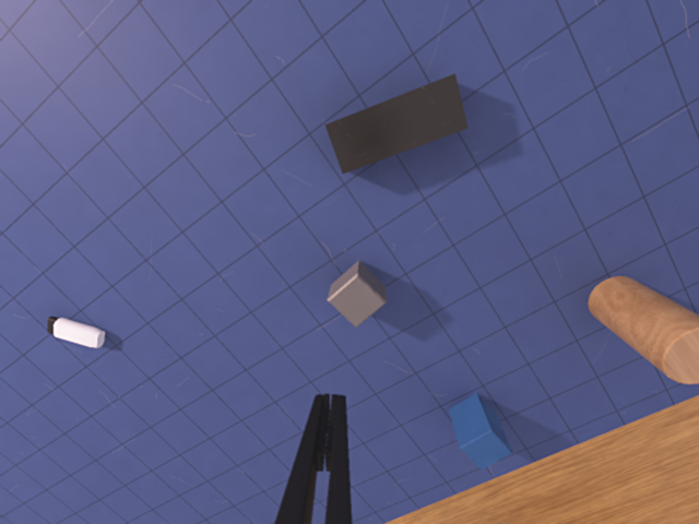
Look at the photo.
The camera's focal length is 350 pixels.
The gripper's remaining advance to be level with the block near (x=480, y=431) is 9 cm.
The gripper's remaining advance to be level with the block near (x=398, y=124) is 11 cm.
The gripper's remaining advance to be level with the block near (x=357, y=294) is 10 cm.
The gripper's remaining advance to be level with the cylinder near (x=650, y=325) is 7 cm.
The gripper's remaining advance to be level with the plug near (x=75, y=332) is 13 cm.
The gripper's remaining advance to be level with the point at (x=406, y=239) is 13 cm.
